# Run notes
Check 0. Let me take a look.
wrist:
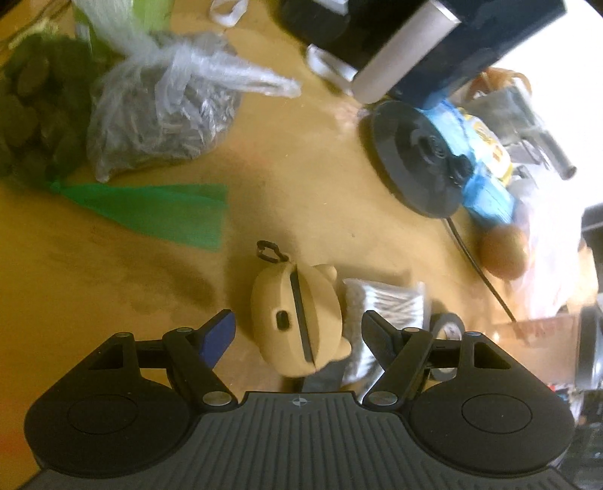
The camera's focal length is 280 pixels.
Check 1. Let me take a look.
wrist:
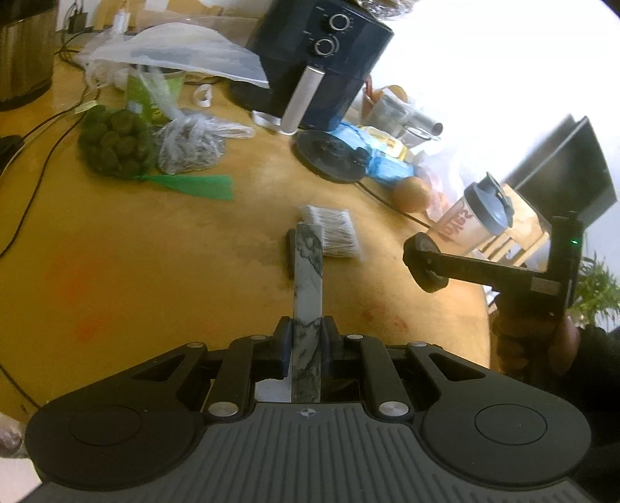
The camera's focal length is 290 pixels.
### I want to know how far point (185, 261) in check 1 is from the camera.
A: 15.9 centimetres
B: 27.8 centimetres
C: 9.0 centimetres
B

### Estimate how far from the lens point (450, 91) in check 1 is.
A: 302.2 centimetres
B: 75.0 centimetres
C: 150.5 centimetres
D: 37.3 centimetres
B

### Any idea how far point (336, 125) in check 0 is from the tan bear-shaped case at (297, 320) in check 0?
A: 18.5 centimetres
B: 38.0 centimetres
A

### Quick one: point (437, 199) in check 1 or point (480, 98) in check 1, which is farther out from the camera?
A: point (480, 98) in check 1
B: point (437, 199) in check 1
A

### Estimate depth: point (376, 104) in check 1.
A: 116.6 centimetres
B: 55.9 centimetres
B

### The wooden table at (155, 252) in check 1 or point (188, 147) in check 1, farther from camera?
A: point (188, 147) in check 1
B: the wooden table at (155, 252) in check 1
A

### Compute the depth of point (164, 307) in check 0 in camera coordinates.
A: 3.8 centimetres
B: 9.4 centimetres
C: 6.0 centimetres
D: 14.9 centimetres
D

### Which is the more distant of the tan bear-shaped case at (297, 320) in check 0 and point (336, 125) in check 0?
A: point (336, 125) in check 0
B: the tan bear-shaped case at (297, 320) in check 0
A

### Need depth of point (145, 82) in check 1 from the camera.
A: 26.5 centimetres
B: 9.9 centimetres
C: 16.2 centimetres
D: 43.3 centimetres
A

